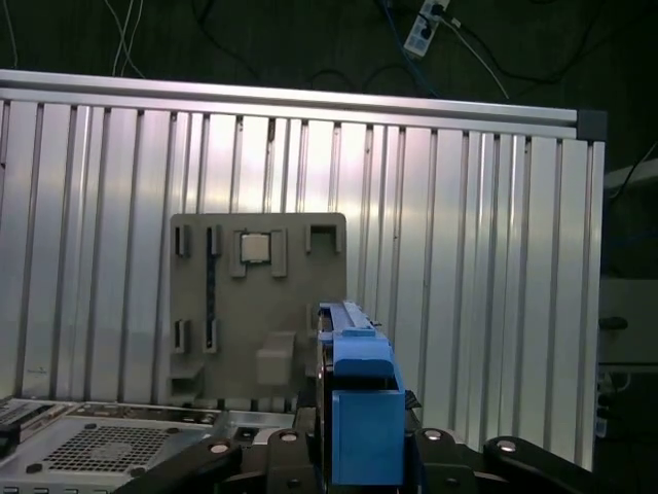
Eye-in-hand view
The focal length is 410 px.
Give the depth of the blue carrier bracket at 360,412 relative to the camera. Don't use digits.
Eleven centimetres.
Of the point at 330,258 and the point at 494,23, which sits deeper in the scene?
The point at 494,23.
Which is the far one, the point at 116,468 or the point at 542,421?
The point at 542,421.
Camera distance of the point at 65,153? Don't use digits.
Forty-nine centimetres.
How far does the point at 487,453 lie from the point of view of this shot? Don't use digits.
Eleven centimetres.
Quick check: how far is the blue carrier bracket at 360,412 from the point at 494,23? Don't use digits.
One hundred sixty-two centimetres.
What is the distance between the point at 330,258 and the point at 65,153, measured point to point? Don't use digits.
Thirty-four centimetres.
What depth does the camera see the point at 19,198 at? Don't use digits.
Forty-eight centimetres.
